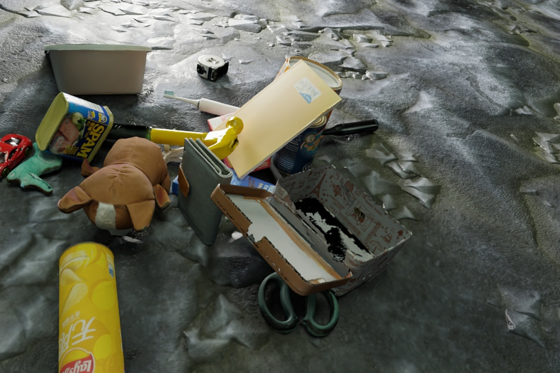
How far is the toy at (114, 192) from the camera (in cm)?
68.7
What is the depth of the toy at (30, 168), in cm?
75.8
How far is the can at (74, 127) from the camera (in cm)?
76.9
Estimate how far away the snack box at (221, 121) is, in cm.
87.8
